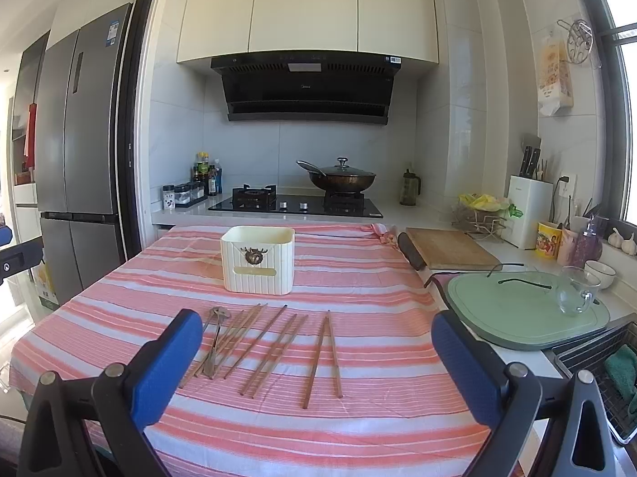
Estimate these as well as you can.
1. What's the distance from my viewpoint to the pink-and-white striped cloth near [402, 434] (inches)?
Close to 10.3 inches.
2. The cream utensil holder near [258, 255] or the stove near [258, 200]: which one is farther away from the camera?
The stove lies farther out.
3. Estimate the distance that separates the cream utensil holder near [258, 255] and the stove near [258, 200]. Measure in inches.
I'd say 29.1 inches.
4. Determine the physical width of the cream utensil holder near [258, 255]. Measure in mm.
Maybe 162 millimetres.
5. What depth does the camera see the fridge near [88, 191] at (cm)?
Approximately 100.6 centimetres.
